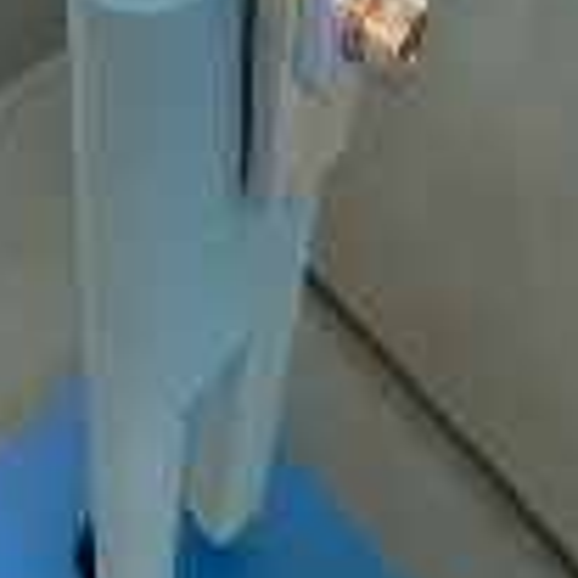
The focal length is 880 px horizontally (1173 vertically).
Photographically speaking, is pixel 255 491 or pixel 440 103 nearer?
pixel 255 491

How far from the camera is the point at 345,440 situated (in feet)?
1.118

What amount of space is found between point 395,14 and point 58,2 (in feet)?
1.050

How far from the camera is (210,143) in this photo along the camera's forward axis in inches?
5.37

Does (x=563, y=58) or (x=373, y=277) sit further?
(x=373, y=277)

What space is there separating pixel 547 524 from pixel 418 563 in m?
0.049

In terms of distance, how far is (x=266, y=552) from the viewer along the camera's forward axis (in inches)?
10.10

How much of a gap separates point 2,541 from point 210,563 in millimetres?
59

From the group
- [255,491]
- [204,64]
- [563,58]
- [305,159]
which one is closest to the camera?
[204,64]

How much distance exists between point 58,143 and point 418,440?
185mm

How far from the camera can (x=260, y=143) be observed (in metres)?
0.140

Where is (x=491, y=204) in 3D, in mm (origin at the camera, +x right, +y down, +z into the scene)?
(75, -24, 342)

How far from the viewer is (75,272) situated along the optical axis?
0.356 metres

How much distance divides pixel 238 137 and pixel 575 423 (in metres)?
0.221

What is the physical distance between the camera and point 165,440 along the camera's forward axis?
175 mm

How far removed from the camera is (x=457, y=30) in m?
0.349

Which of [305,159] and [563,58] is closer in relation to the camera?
[305,159]

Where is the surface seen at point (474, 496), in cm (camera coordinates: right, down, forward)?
(6.9, 5.9, 33.9)

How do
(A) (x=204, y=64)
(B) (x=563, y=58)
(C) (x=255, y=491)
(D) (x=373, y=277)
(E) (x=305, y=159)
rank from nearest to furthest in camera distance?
(A) (x=204, y=64) → (E) (x=305, y=159) → (C) (x=255, y=491) → (B) (x=563, y=58) → (D) (x=373, y=277)

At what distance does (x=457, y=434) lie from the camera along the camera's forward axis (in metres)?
0.347

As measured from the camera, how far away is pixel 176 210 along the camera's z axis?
13.9 centimetres

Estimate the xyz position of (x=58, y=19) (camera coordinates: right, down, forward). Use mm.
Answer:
(-110, -97, 409)
